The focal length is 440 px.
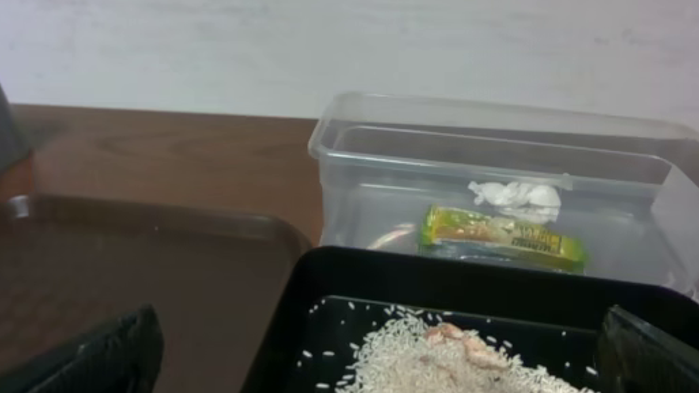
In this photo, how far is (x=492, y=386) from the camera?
26.3 cm

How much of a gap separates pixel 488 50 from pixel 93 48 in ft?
1.702

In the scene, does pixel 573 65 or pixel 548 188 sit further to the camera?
pixel 573 65

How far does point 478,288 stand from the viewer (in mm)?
306

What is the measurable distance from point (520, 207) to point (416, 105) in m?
0.134

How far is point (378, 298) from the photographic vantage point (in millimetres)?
324

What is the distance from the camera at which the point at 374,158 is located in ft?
0.991

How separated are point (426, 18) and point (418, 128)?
0.689ft

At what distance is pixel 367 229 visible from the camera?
0.357 m

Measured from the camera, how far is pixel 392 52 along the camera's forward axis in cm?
56.3

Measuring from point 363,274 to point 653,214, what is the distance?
22.0 cm

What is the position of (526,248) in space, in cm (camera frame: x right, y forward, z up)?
(14.0, 34.0, -4.0)

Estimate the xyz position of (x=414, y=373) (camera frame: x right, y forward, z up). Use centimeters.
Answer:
(4.0, 27.2, -10.9)

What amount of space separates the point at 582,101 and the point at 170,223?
1.736 feet

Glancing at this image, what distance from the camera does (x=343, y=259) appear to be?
1.030 feet

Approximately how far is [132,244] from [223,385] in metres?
0.168

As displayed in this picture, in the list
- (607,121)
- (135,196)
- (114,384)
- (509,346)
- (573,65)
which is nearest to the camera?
(114,384)

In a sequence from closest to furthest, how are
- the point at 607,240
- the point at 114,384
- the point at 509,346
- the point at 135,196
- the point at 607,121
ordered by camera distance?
the point at 114,384
the point at 509,346
the point at 607,240
the point at 607,121
the point at 135,196

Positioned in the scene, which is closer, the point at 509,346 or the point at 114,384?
the point at 114,384

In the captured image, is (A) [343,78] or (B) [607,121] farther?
(A) [343,78]

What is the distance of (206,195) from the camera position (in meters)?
0.448

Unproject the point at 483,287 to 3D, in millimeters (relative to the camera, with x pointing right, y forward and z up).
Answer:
(94, 305, -63)

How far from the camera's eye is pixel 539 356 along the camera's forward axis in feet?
0.933
